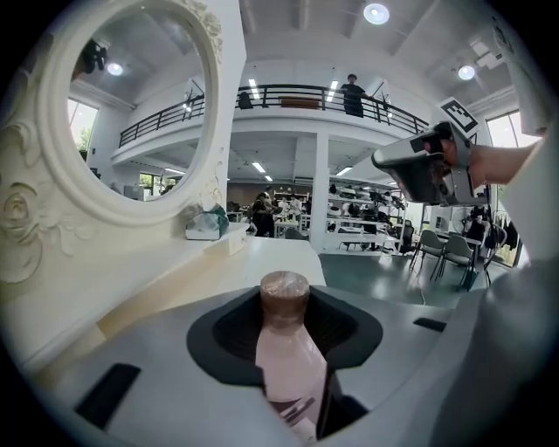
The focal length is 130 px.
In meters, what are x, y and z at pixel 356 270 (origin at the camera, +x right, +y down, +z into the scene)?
(1.281, 0.802, 1.977)

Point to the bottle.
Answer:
[288,367]

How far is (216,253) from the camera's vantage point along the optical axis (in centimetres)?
38.4

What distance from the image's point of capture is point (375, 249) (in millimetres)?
2958

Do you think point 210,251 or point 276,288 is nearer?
point 276,288

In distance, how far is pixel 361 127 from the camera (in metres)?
2.019

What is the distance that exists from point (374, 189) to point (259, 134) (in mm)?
2718

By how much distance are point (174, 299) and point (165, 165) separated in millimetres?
4520

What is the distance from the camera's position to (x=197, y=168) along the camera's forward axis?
37.2cm

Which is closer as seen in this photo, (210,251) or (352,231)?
(210,251)

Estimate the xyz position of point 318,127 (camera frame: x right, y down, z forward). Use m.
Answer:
(0.700, -1.788, 2.093)

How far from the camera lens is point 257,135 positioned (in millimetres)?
2420

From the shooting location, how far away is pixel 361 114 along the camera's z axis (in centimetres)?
209.7

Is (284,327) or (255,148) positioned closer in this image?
(284,327)

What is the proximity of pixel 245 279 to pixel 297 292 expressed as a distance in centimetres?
26.0

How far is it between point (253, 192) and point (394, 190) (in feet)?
14.551

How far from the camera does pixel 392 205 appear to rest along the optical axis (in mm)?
2300

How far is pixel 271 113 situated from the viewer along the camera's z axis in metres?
2.052
